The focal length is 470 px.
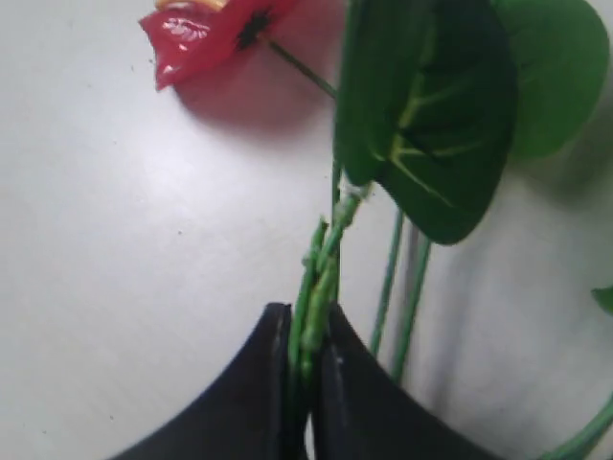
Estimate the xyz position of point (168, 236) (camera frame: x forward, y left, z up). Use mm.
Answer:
(197, 57, -11)

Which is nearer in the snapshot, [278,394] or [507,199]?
[278,394]

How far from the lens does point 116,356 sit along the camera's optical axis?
0.189 meters

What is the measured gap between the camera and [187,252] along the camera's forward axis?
0.192m

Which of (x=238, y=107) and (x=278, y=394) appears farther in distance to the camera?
(x=238, y=107)

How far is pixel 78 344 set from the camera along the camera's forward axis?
7.72 inches

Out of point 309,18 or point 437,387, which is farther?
point 309,18

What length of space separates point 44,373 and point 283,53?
0.167 meters

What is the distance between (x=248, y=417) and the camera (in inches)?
2.71

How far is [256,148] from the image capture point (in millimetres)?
196

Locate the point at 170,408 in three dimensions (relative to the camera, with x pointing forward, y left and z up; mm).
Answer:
(176, 50, -74)

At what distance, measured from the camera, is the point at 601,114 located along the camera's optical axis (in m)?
0.160

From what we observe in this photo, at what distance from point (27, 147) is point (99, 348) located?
11.2 centimetres

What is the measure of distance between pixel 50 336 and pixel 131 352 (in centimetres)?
4.2

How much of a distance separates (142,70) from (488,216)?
0.555 ft

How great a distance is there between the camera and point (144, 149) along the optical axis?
213mm

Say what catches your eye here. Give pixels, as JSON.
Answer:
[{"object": "stems", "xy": [311, 316]}, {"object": "leaves", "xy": [430, 126]}]

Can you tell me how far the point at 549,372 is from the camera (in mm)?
143
